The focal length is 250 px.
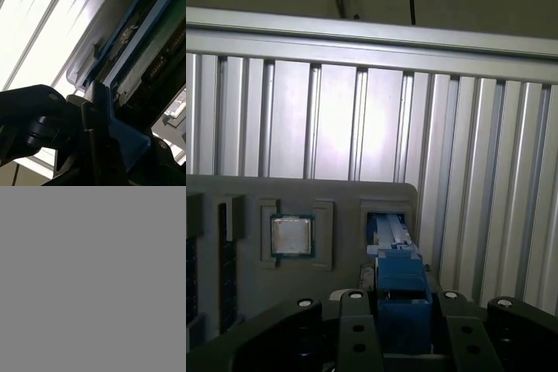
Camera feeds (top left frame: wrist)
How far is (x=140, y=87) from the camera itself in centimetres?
13.4

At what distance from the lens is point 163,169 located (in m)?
0.10

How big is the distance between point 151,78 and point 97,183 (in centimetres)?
7.6

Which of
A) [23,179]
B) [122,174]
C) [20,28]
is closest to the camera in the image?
[122,174]

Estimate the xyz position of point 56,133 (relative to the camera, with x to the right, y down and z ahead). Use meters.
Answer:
(-0.015, 0.017, 0.104)

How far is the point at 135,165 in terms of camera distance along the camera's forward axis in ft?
0.38

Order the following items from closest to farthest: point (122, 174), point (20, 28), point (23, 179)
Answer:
1. point (122, 174)
2. point (20, 28)
3. point (23, 179)

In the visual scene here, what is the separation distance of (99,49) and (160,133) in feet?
0.39

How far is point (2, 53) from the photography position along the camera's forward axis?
0.841 ft

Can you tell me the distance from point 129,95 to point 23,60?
15.5cm

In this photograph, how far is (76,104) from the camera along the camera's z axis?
0.12 m

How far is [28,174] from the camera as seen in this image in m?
0.32

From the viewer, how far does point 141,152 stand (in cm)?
11.8

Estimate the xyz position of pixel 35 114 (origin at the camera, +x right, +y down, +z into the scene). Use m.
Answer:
(-0.022, 0.008, 0.099)

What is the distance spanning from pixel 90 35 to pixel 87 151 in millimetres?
173

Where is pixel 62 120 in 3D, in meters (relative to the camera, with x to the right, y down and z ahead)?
(-0.013, 0.011, 0.105)

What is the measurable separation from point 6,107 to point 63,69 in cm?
17.1

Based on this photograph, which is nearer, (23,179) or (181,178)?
(181,178)

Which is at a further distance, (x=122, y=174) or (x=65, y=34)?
(x=65, y=34)

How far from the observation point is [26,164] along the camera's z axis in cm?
31.3

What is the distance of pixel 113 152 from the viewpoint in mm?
87

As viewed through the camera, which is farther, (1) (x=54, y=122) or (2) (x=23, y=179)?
(2) (x=23, y=179)
